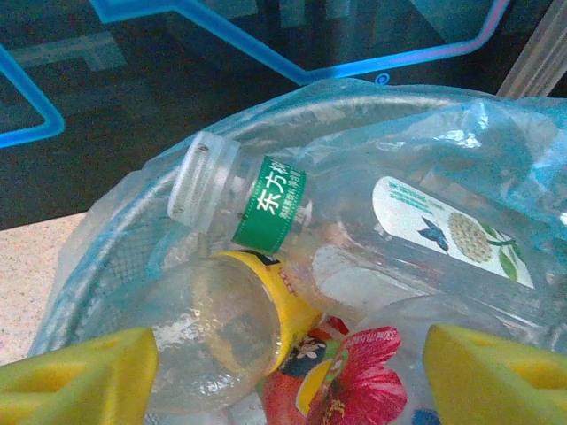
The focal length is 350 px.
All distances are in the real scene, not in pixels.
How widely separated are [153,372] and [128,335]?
0.053ft

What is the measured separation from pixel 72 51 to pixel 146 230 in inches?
9.93

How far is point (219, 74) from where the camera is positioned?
0.353m

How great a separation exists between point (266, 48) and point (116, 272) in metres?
0.277

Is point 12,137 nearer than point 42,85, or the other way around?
point 42,85

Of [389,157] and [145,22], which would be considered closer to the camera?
[389,157]

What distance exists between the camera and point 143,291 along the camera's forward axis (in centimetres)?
14.1

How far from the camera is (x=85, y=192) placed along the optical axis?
1.504 feet

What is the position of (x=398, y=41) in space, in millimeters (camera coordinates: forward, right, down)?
(363, 120, -185)

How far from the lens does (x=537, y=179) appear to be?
0.484ft

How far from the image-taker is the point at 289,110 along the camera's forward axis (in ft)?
0.554

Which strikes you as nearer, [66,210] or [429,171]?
[429,171]

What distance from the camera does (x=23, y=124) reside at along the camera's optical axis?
0.353 m

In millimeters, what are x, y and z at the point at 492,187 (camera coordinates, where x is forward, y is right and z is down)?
(155, 94, -13)

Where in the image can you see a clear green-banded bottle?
[266, 204]

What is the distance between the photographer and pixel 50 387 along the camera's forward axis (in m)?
0.072

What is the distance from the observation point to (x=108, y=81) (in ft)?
1.094

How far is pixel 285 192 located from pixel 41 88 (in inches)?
12.80
